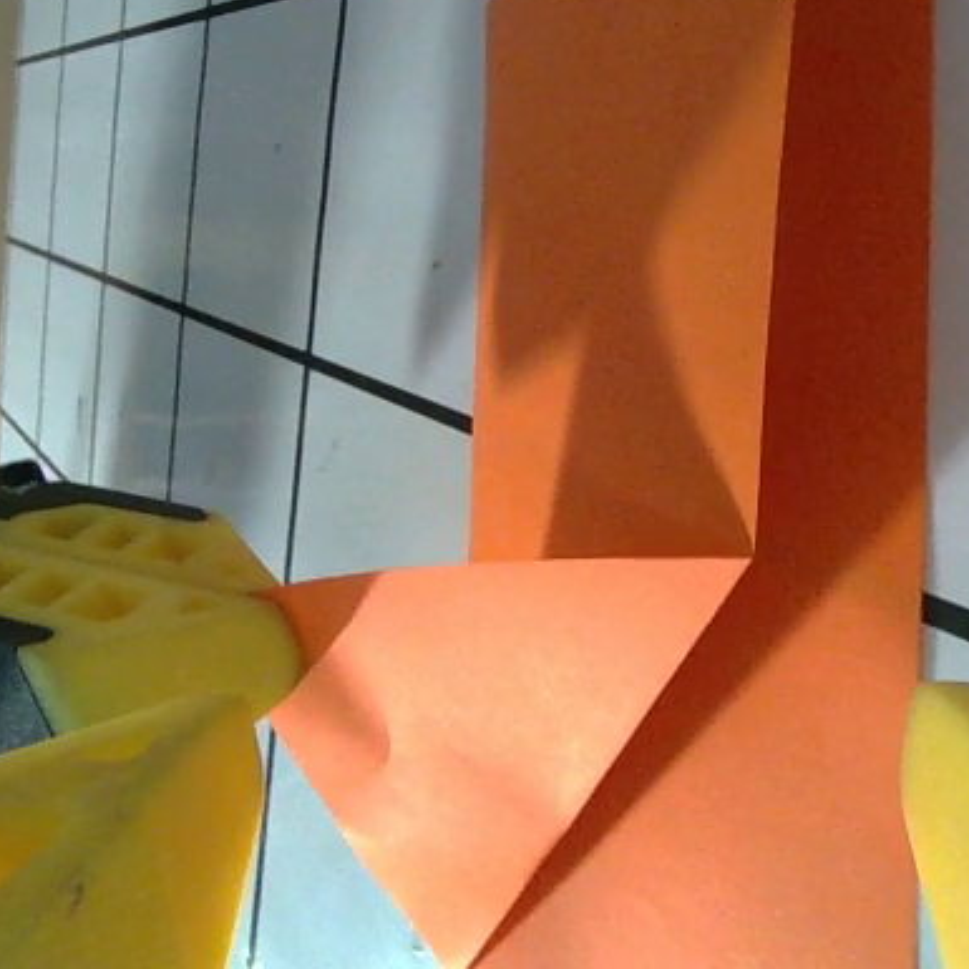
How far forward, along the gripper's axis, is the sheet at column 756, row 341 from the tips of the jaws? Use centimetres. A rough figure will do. about 5 centimetres
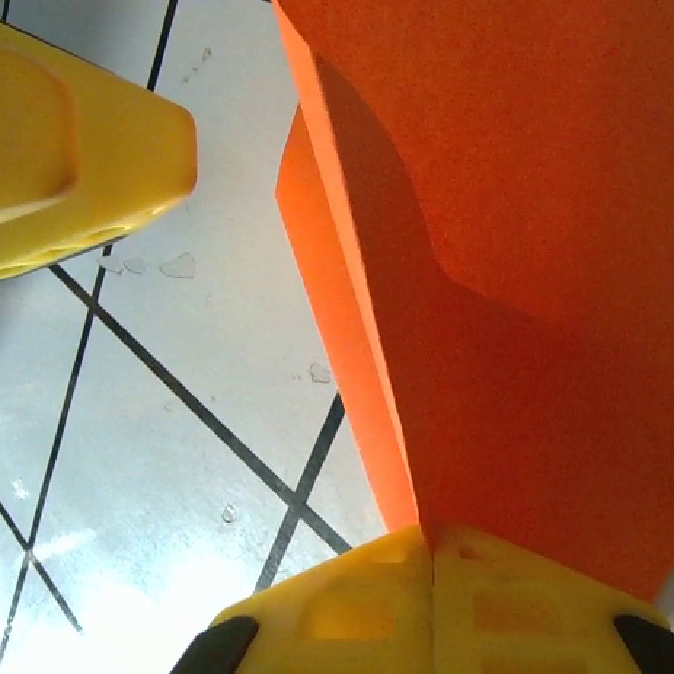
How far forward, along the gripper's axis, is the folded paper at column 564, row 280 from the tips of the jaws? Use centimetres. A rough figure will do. about 2 centimetres
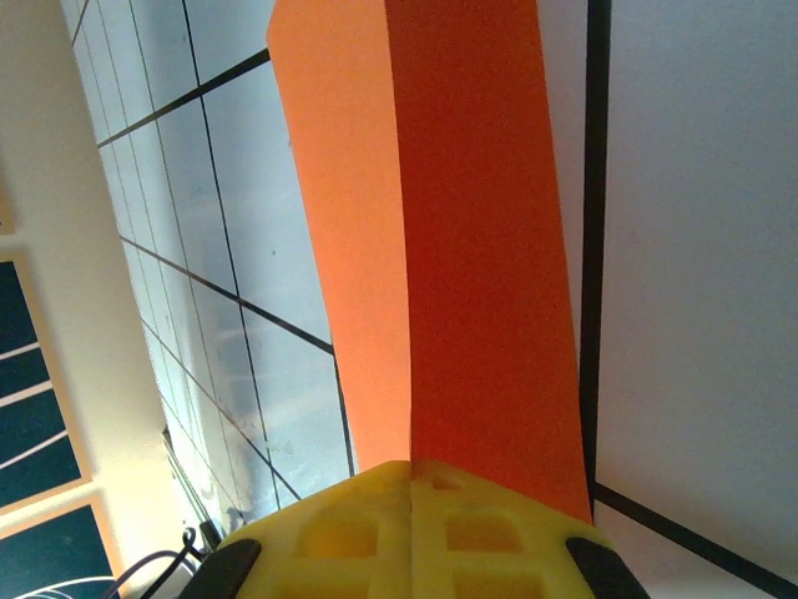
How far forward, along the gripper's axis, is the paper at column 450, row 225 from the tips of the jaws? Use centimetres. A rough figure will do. about 2 centimetres
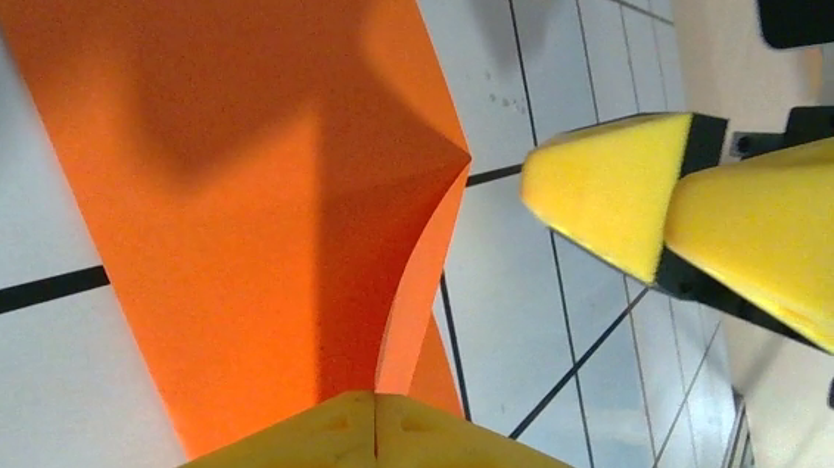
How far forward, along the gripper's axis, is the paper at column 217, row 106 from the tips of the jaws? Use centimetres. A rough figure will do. about 6 centimetres
